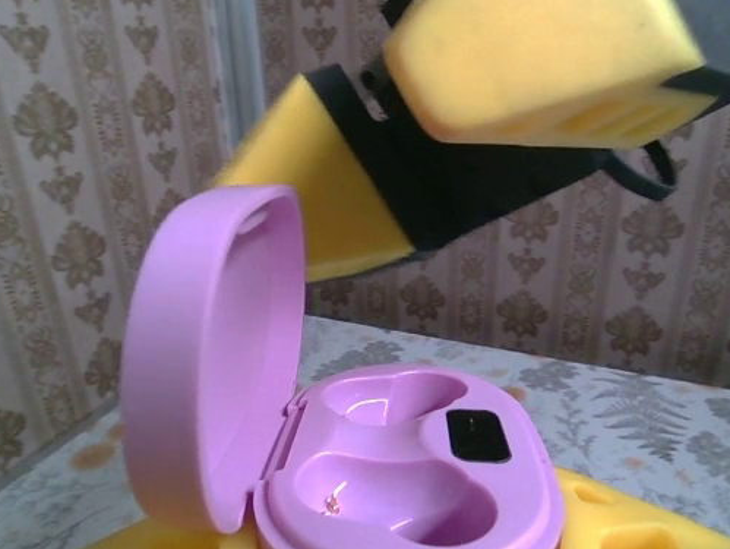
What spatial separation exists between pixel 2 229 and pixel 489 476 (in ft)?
1.91

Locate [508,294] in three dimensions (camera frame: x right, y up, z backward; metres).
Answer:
(0.191, -0.027, -0.749)

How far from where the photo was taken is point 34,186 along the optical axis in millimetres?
558

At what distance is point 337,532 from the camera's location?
0.06 meters

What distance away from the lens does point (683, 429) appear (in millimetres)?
549

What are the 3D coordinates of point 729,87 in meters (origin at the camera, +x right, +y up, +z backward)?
(0.057, 0.029, -0.086)

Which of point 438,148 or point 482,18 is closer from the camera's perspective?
point 482,18

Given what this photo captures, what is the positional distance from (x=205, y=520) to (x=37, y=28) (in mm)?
610

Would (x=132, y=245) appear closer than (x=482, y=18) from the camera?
No

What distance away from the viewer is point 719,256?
0.62m

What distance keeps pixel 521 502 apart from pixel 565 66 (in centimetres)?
5.5

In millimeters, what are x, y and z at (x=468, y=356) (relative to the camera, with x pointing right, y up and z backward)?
(129, -102, -697)

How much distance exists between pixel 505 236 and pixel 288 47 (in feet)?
1.22

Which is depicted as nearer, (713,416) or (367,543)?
(367,543)

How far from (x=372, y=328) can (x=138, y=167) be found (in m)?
0.35

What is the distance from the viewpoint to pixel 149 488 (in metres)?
0.06

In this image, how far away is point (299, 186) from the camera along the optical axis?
0.469 feet

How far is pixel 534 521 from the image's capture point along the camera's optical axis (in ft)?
0.21

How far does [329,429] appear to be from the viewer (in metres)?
0.08

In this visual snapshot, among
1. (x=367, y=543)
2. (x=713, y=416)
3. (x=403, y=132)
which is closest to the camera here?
(x=367, y=543)

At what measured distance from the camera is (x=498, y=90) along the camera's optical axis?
0.242 ft

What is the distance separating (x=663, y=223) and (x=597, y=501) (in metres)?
0.65

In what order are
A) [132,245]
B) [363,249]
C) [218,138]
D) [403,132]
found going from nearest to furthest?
[363,249]
[403,132]
[132,245]
[218,138]
